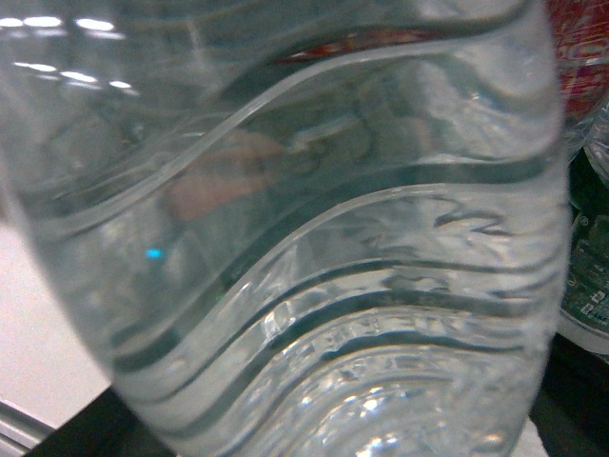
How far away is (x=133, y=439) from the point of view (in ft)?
0.220

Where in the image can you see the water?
(304, 238)

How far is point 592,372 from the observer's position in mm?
70

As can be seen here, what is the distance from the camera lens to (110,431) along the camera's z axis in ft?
0.215

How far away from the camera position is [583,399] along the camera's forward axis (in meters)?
0.068

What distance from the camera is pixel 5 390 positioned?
226mm

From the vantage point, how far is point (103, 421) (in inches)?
2.64
